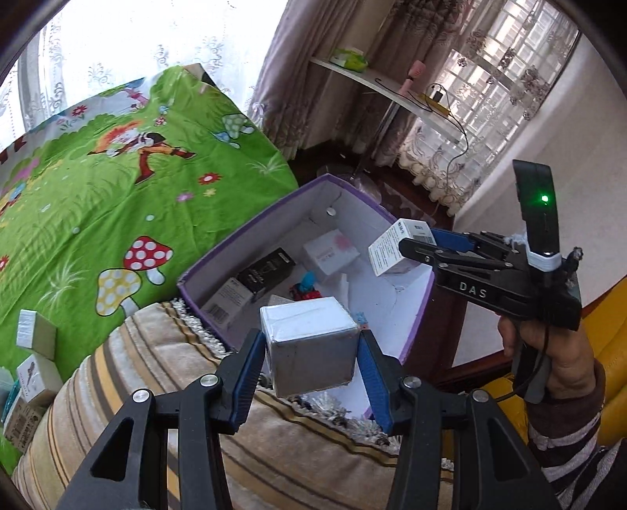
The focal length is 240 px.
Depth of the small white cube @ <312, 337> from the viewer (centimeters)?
about 11cm
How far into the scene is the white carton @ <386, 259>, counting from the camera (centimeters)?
about 25cm
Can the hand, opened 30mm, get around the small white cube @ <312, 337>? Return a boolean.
false
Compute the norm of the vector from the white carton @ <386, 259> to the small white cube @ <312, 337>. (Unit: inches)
about 7in
